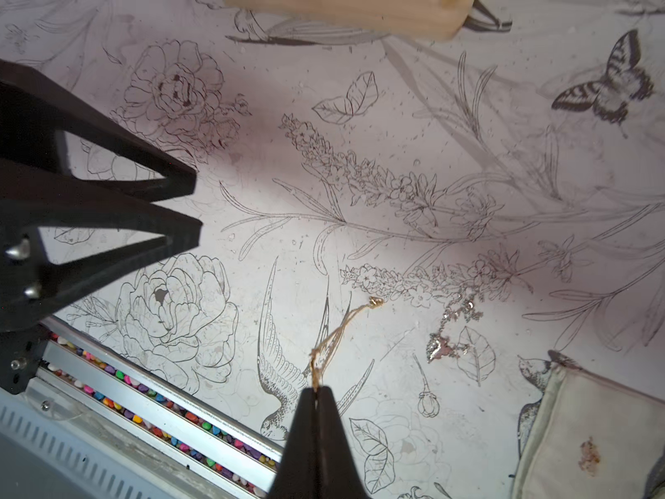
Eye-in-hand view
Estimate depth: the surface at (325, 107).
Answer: 0.276 meters.
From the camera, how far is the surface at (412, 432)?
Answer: 0.267 meters.
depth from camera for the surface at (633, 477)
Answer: 0.254 meters.
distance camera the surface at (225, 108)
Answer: 0.281 meters.
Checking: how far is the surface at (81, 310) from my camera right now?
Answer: 0.288 meters.
